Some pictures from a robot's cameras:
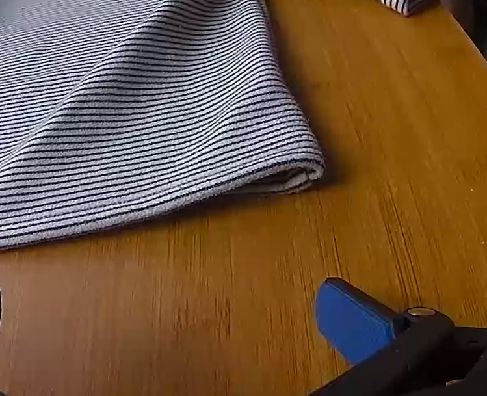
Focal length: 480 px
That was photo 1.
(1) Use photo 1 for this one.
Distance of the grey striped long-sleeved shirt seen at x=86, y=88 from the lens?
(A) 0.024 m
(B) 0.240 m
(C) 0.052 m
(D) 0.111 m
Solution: (B) 0.240 m
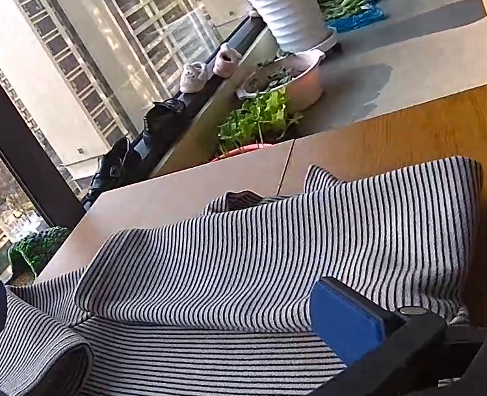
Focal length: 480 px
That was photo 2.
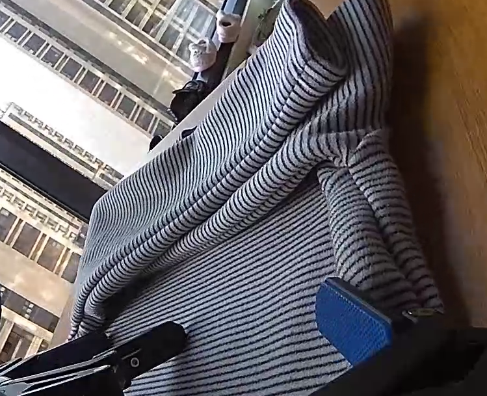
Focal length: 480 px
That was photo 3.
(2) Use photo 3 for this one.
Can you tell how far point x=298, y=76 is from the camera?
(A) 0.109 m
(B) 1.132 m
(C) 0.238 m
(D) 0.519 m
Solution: (C) 0.238 m
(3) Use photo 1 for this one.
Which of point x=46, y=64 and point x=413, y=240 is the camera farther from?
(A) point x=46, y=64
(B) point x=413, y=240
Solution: (A) point x=46, y=64
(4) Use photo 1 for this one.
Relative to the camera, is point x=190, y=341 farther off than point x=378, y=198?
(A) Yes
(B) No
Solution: (B) No
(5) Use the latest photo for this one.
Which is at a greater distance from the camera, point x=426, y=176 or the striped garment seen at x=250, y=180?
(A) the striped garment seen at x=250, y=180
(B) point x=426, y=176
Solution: (A) the striped garment seen at x=250, y=180
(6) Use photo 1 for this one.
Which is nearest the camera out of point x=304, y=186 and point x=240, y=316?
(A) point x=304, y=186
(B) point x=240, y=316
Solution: (B) point x=240, y=316
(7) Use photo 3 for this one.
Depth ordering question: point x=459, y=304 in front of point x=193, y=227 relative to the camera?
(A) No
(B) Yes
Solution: (B) Yes
